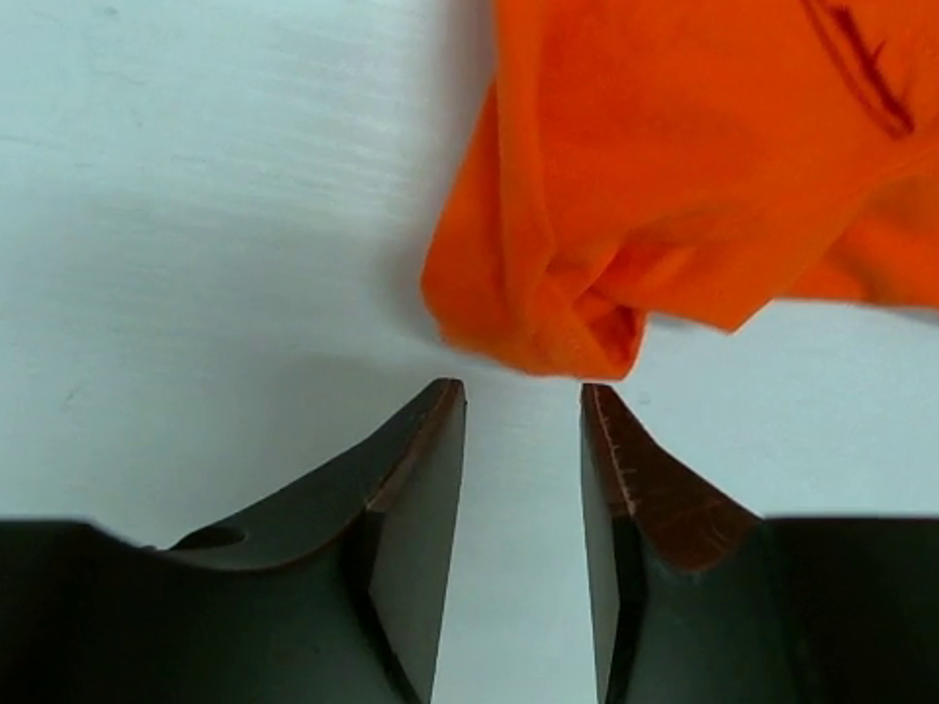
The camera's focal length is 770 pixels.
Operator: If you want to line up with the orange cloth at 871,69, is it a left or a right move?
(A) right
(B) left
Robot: A
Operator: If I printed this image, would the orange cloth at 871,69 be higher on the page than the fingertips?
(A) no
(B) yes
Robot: B
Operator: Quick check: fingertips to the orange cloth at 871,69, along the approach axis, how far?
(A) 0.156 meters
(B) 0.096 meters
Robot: B
